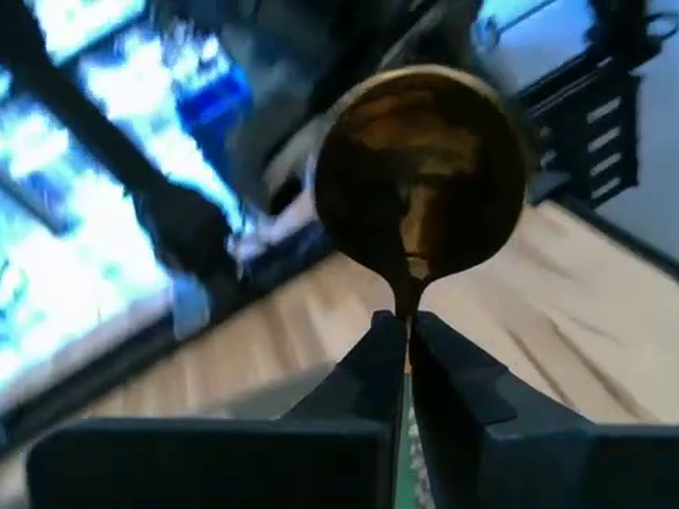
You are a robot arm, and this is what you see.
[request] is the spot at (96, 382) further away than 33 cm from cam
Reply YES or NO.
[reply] YES.
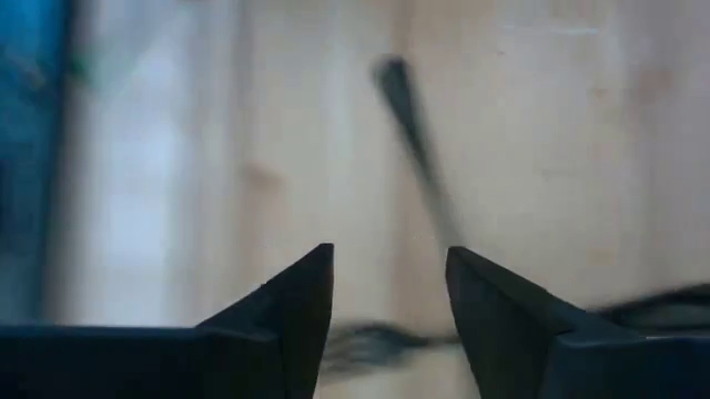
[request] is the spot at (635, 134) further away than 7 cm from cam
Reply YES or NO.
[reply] YES.
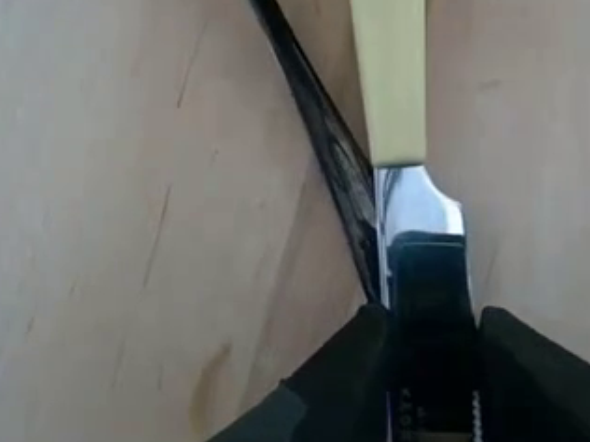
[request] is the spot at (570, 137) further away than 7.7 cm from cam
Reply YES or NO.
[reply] YES.
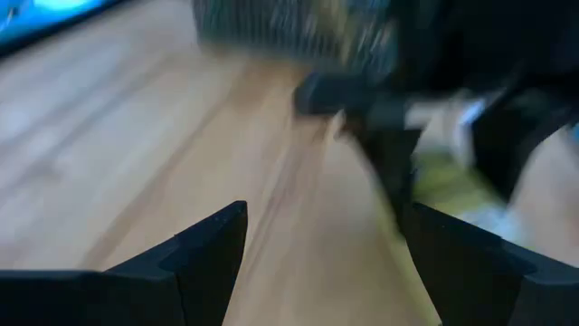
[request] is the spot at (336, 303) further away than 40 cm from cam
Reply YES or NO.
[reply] NO.
